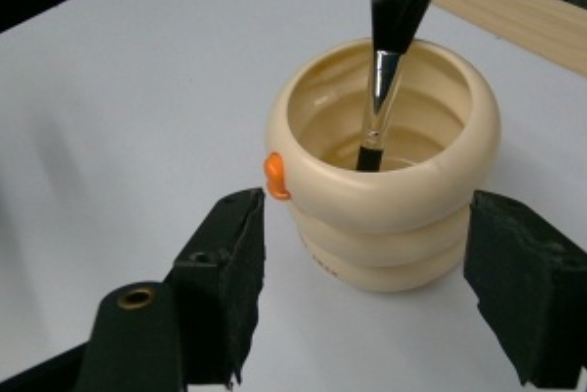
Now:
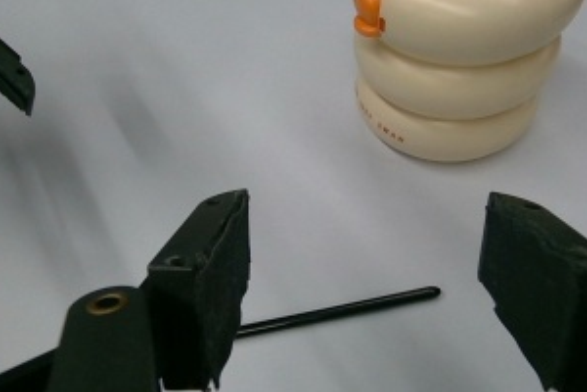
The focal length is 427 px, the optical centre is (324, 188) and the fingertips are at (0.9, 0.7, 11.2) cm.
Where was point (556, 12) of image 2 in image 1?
[460, 182]
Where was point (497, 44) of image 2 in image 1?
[403, 219]
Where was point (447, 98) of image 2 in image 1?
[367, 254]
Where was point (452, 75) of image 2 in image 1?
[368, 237]
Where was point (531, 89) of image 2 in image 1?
[454, 236]
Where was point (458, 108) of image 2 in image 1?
[382, 259]
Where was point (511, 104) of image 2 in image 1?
[436, 251]
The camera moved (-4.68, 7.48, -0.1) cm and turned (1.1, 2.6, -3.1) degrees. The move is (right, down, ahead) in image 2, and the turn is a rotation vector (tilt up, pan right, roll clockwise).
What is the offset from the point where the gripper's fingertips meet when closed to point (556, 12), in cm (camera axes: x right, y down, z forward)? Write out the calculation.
In image 1: (460, 182)
Lens distortion: small
With the camera's turn undone = (460, 182) rotated by (-1.1, -2.6, 3.1) degrees = (439, 197)
Parallax in y = 197 - 12 = 185 px
Pixels from centre = 197 - 188 = 9 px
Depth = (focal length × move down - pixels from centre × move ahead) / parallax = (427 × 7.48 - 9 × (-0.1)) / 185 = (3193.96 - (-0.9)) / 185 = 3194.86 / 185 = 17.3 cm
Right of the camera ≈ 9.6 cm
Down from the camera ≈ -7.1 cm
Offset = (right, down, depth) - fingertips = (9.6, -7.1, 17.3) - (0.9, 0.7, 11.2) = (8.7, -7.8, 6.1) cm
Between the fingers? no
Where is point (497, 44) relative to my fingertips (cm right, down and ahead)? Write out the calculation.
In image 1: (403, 219)
Lens distortion: small
With the camera's turn undone = (403, 219) rotated by (-1.1, -2.6, 3.1) degrees = (381, 231)
Parallax in y = 231 - 44 = 187 px
Pixels from centre = 231 - 188 = 43 px
Depth = (focal length × move down - pixels from centre × move ahead) / parallax = (427 × 7.48 - 43 × (-0.1)) / 187 = (3193.96 - (-4.3)) / 187 = 3198.26 / 187 = 17.1 cm
Right of the camera = (x - centre x) × depth / focal length = (497 - 324) × 17.1 / 427 = 6.9 cm
Down from the camera = (y - centre y) × depth / focal length = (44 - 188) × 17.1 / 427 = -5.8 cm
Offset = (right, down, depth) - fingertips = (6.9, -5.8, 17.1) - (0.9, 0.7, 11.2) = (6.0, -6.5, 5.9) cm
Between the fingers? no
